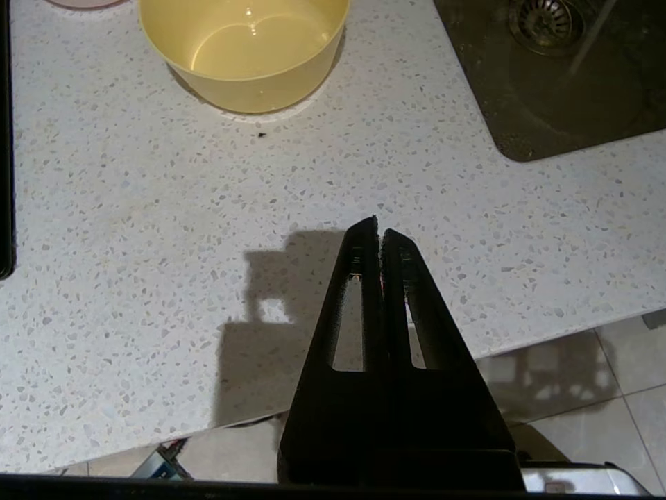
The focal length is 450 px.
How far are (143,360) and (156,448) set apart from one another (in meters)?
0.046

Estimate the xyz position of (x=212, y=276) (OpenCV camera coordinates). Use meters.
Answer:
(-0.067, 0.015, 0.250)

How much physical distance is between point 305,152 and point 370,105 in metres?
0.051

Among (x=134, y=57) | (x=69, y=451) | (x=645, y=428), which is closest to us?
(x=69, y=451)

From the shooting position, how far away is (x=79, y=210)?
0.266 meters

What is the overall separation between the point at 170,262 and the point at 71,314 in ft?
0.197

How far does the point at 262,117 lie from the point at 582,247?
0.664 feet

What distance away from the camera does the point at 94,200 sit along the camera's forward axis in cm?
26.8

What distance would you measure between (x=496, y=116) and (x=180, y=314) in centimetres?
21.9

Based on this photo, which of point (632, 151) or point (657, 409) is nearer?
point (632, 151)

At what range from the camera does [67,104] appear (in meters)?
0.291

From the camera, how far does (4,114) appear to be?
284mm

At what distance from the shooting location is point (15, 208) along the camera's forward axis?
268mm

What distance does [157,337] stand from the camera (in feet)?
0.786

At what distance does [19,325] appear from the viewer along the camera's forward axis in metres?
0.244

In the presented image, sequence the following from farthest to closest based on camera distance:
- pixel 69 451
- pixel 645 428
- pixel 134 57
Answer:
pixel 645 428
pixel 134 57
pixel 69 451

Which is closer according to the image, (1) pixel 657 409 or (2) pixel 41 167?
(2) pixel 41 167

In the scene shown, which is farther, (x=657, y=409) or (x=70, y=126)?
(x=657, y=409)

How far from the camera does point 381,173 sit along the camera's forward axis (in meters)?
0.267

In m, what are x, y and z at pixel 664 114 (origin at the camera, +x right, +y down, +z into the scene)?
(0.201, -0.082, 0.272)

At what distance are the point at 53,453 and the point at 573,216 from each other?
30.3 cm

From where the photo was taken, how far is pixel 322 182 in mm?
266

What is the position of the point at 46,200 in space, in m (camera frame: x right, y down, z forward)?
(-0.173, -0.030, 0.269)
